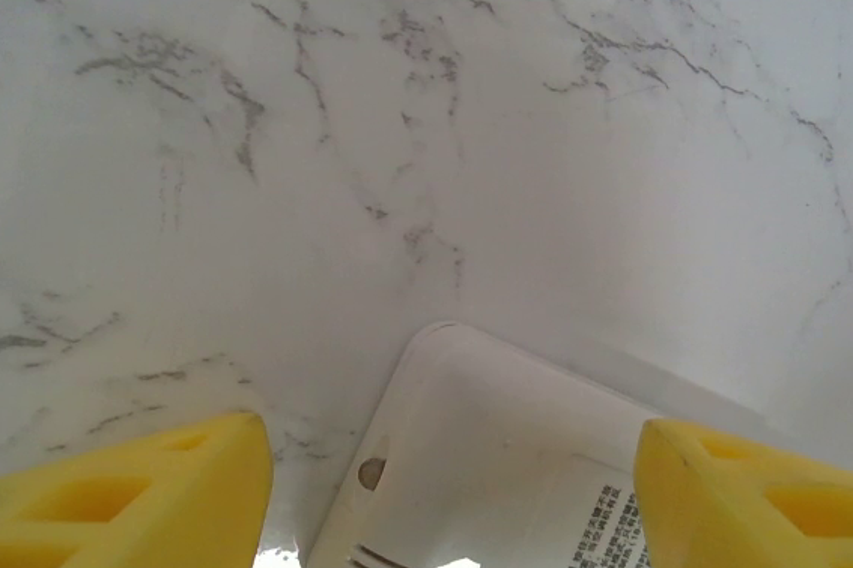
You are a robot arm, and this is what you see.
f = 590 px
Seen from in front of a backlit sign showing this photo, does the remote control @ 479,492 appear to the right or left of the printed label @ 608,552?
Left.
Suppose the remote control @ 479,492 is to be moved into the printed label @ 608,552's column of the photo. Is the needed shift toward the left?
No.
